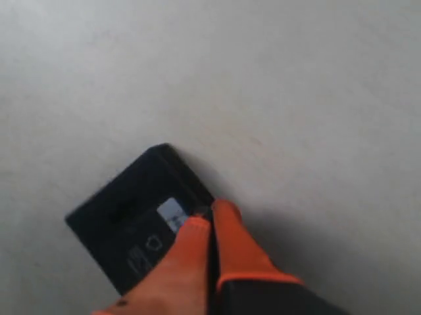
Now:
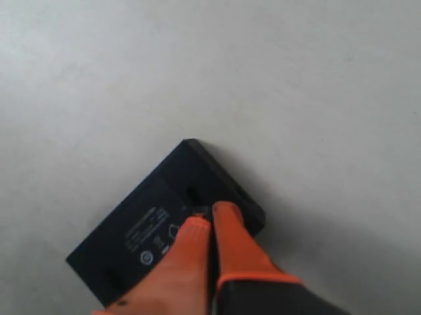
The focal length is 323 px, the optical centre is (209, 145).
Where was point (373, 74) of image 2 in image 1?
out of view
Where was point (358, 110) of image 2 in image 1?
out of view
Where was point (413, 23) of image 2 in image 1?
out of view
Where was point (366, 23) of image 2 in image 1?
out of view
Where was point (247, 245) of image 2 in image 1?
on the gripper
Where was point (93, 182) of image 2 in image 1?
[118, 162]
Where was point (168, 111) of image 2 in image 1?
[214, 92]
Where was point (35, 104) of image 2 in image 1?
[60, 64]
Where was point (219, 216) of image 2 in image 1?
on the gripper
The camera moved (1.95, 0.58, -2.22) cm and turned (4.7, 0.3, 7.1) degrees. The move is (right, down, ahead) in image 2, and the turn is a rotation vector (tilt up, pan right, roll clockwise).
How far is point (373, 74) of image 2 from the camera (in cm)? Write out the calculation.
In image 1: out of view, so can't triangulate
Depth by eye ≈ 15.7 cm
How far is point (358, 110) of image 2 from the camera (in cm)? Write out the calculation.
In image 1: out of view, so can't triangulate
Depth by eye ≈ 15.7 cm
